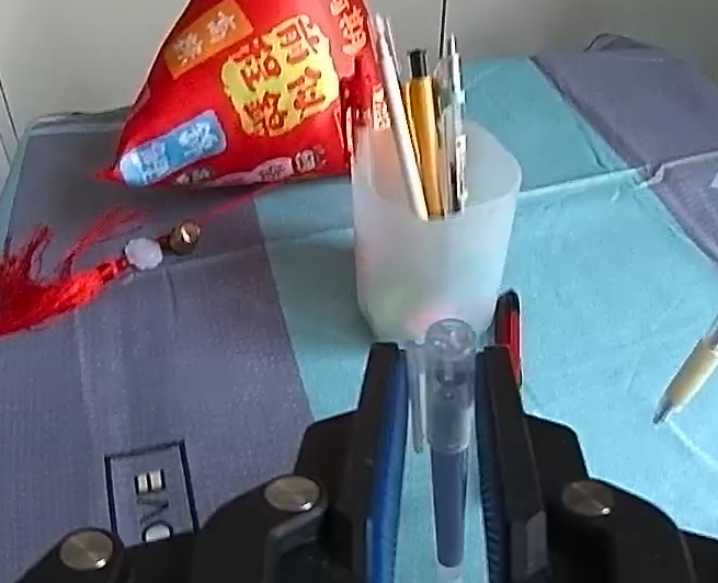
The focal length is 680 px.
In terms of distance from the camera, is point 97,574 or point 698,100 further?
point 698,100

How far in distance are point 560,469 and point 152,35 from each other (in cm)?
69.1

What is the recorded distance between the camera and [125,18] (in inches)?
25.18

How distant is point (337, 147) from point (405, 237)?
13.2 cm

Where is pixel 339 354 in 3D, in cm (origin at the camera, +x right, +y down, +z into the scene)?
(-1.0, 3.1, 33.3)

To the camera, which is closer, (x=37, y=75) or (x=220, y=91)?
(x=220, y=91)

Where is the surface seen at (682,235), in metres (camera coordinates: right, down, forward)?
(0.200, -0.032, 0.384)

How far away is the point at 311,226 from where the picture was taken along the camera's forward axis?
15.56 inches

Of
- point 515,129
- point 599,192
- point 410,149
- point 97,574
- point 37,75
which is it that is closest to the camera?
point 97,574

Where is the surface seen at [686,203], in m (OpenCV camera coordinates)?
(0.215, -0.055, 0.404)

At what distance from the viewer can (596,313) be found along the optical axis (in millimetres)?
346

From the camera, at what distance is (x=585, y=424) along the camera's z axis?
0.983 ft

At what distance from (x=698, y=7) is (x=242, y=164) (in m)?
0.715

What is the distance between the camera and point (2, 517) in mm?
263

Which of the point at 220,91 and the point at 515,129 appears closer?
the point at 220,91

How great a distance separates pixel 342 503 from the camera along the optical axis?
84 millimetres

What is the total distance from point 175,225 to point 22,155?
0.528ft

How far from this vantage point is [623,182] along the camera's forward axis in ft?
1.367

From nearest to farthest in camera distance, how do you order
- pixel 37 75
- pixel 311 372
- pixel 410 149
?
pixel 410 149 → pixel 311 372 → pixel 37 75

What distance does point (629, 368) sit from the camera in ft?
1.049

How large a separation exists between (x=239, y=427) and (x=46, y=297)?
13.7 cm

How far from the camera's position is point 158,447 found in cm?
29.5

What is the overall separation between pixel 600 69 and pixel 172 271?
1.281ft
